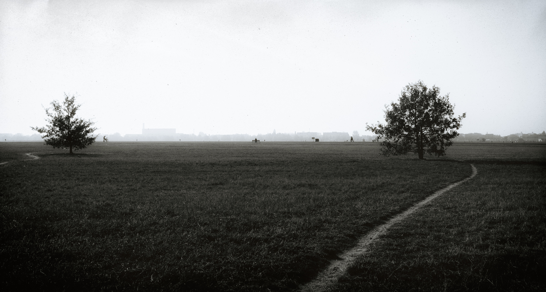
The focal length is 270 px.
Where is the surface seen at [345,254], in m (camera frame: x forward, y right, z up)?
(6.78, 1.79, -2.68)

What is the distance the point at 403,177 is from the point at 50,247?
1965cm

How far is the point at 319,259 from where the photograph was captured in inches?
251

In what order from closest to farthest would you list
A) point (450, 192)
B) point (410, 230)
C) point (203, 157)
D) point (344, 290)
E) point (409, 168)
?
point (344, 290)
point (410, 230)
point (450, 192)
point (409, 168)
point (203, 157)

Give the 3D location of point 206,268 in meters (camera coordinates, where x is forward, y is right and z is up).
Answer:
(5.81, -1.42, -2.62)

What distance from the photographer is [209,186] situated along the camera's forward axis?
15945 millimetres

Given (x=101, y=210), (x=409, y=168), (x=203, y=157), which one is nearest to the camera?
(x=101, y=210)

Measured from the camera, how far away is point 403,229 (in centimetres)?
839

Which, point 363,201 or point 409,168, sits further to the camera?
point 409,168

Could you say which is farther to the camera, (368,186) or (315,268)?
(368,186)

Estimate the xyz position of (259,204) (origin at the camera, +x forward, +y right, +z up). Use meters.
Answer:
(11.41, -0.58, -2.46)

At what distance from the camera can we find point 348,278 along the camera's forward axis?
5516mm

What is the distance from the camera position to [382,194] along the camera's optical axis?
13789 mm

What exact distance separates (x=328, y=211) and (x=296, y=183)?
21.0 ft

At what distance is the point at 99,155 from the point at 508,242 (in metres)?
43.1

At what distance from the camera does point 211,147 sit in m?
74.1

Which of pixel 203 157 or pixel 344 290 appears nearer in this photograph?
pixel 344 290

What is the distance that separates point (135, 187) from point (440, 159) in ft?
114

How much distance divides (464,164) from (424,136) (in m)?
6.22

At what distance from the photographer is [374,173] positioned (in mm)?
21844

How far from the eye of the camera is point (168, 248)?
22.6 ft

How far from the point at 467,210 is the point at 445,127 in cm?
2568

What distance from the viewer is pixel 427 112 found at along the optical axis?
3300cm
